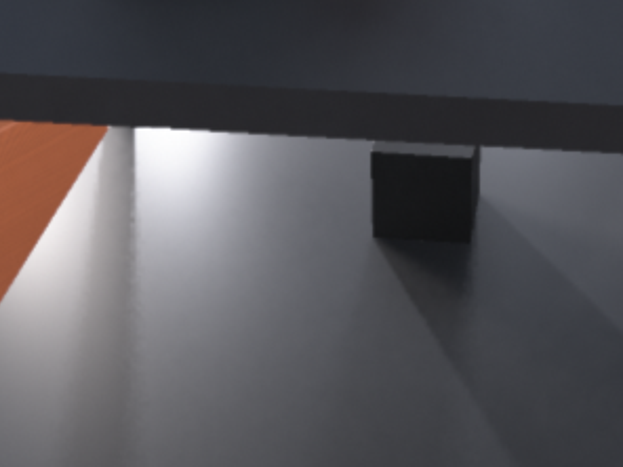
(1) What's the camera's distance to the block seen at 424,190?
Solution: roughly 25.3 inches
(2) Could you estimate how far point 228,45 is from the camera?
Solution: roughly 17.1 inches
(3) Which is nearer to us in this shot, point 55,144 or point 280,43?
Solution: point 280,43
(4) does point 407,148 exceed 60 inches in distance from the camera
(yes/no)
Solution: no
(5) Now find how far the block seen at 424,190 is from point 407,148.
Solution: roughly 0.8 inches
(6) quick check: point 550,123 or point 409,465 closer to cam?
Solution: point 550,123
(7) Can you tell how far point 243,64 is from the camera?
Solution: roughly 16.6 inches
